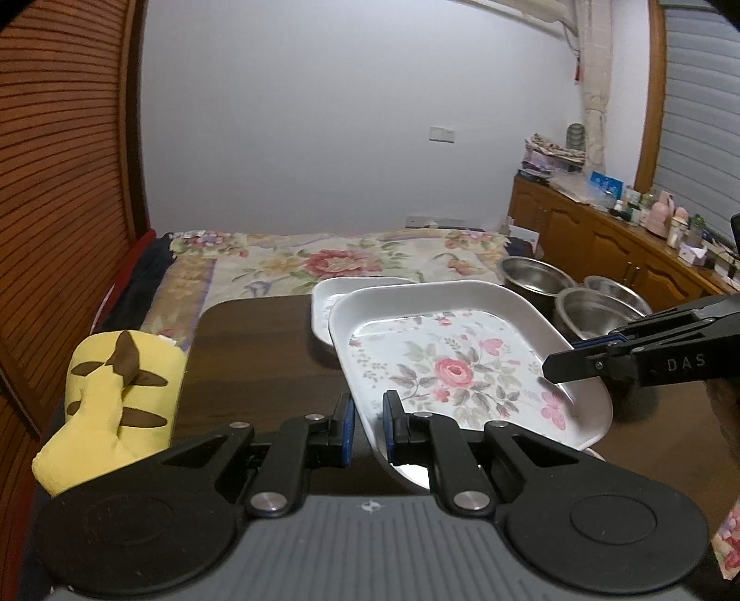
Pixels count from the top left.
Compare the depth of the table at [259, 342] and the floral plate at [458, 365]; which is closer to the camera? The floral plate
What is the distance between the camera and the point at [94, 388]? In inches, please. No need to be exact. 12 inches
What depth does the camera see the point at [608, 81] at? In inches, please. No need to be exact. 55 inches
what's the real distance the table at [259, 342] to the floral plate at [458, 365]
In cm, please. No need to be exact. 24 centimeters
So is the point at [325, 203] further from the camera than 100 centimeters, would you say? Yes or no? Yes
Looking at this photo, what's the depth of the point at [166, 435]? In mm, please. 393 millimeters
